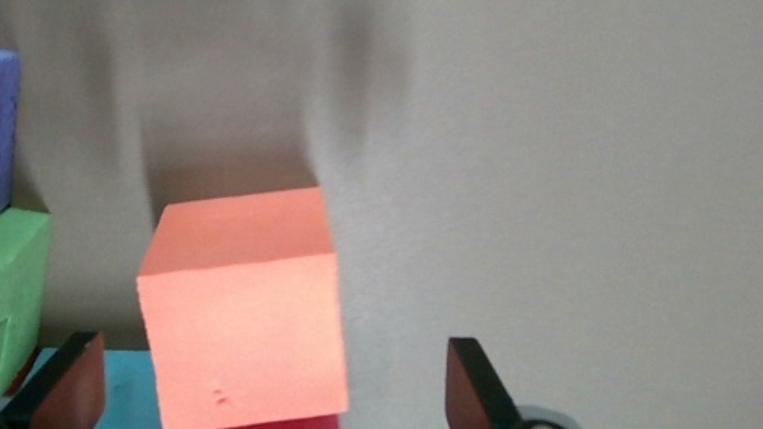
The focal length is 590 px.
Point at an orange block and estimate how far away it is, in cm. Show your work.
Position in the image: (240, 271)
Edges: (145, 322), (338, 298)
Apparent size = √((338 − 145)² + (322 − 298)²) = 194 px
Actual size ≈ 5.4 cm
Distance from the camera = focal length × actual size / apparent size = 590 × 5.4 / 194 = 16.4 cm
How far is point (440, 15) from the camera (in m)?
0.22
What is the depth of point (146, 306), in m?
0.16
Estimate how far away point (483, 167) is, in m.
0.24
